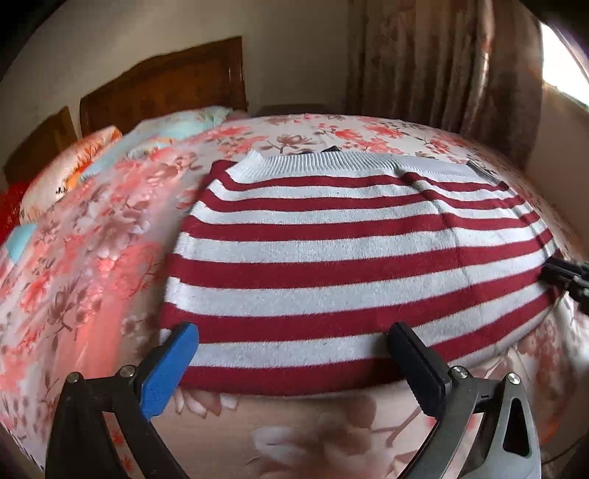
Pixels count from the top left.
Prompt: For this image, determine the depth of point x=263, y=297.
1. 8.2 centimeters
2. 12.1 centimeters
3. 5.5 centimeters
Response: 2. 12.1 centimeters

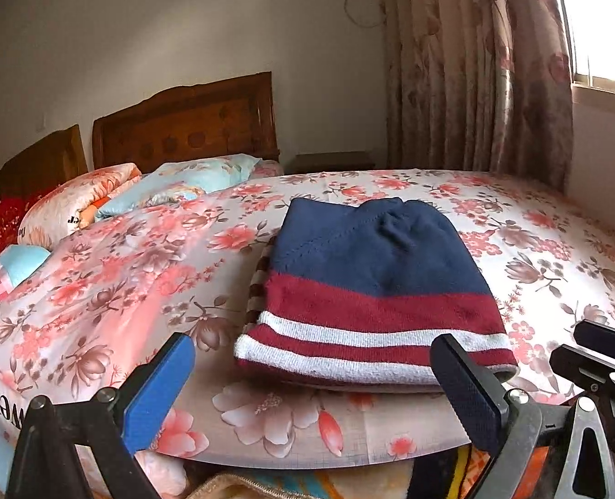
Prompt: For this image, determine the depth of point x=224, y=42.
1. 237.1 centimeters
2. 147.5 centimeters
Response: 2. 147.5 centimeters

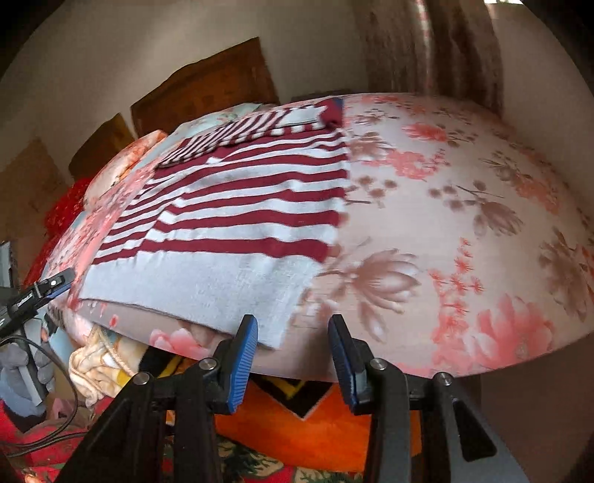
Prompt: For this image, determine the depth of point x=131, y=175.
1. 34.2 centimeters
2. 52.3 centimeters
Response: 2. 52.3 centimeters

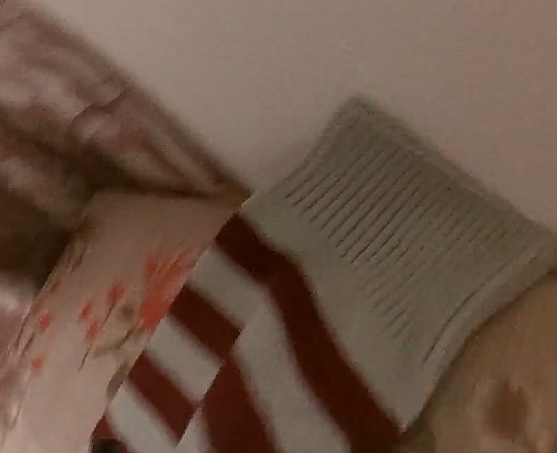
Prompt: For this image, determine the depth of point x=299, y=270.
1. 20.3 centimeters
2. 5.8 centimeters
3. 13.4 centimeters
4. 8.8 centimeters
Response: 3. 13.4 centimeters

